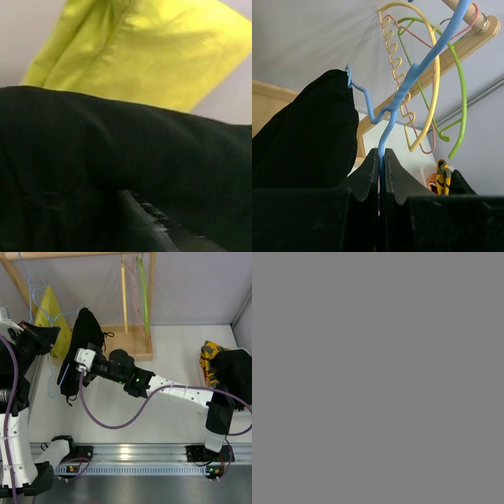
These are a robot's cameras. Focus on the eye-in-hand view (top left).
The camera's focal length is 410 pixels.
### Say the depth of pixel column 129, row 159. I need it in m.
0.138m

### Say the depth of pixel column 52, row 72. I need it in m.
0.372m

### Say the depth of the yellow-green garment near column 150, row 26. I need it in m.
0.345m

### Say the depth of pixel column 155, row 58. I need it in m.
0.401m

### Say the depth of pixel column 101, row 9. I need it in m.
0.320m

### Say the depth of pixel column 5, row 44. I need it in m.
0.622m

